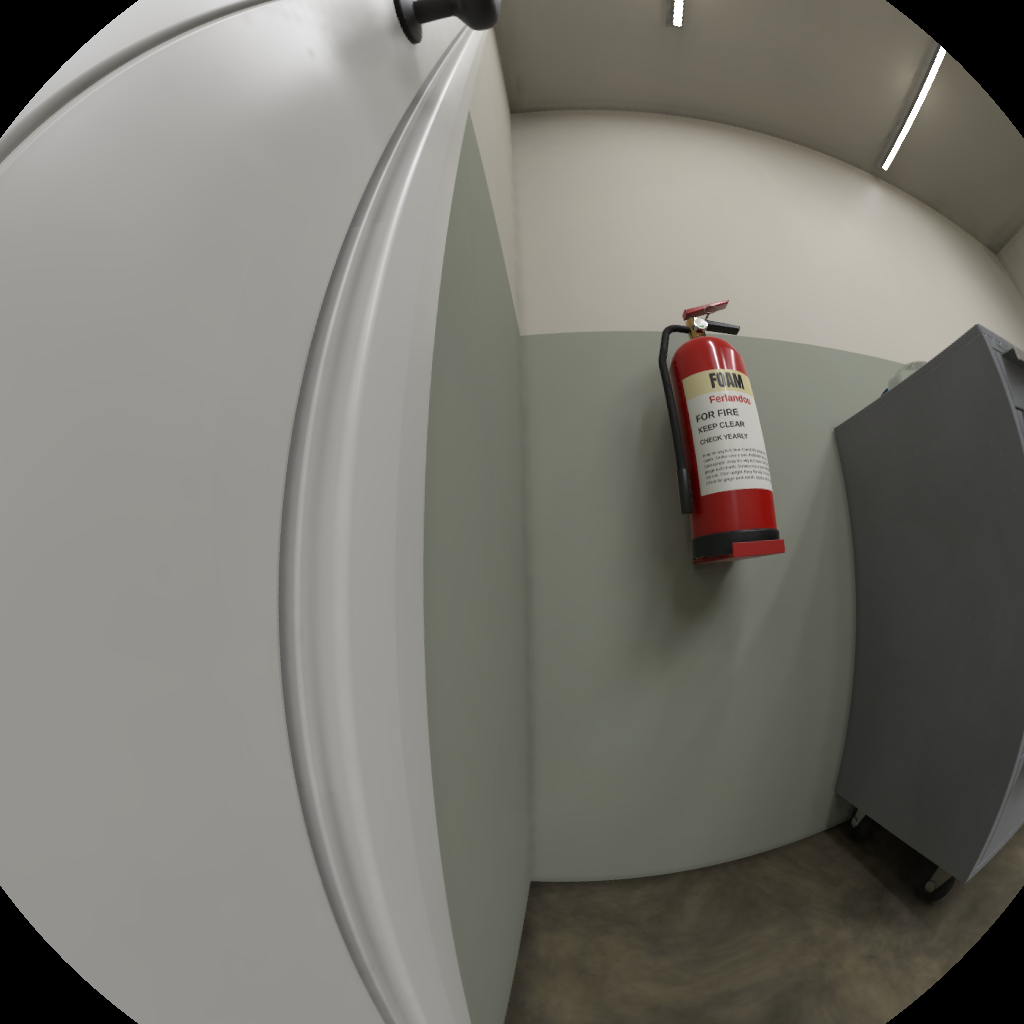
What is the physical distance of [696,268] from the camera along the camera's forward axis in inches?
29.64

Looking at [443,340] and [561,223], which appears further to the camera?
[561,223]

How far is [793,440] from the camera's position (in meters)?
0.649

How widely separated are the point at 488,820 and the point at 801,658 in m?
0.675

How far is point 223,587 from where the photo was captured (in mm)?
61

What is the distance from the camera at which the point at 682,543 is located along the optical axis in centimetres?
64.9

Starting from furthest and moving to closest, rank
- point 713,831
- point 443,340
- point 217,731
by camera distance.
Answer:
1. point 713,831
2. point 443,340
3. point 217,731

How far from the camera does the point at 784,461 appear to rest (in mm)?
645

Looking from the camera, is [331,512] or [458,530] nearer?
[331,512]

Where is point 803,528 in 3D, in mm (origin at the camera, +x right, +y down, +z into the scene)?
(589, 33, 616)

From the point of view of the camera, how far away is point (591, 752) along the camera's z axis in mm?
600

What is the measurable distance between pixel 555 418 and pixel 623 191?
837 millimetres

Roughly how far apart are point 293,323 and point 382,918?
0.184 metres

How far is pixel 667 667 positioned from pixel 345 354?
692 millimetres

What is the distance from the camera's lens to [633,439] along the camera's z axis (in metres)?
0.696

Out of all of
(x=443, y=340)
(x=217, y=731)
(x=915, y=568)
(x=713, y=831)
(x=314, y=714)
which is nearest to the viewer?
(x=217, y=731)

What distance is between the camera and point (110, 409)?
34 mm

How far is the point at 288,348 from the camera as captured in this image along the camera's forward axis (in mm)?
82

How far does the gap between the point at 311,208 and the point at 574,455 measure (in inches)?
25.69

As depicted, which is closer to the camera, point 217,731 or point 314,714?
point 217,731

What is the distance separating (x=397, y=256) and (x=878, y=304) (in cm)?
142.2

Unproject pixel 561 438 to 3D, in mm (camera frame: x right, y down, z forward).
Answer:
(94, -140, 716)

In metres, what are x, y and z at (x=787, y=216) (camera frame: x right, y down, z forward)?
(0.918, -0.985, 0.760)
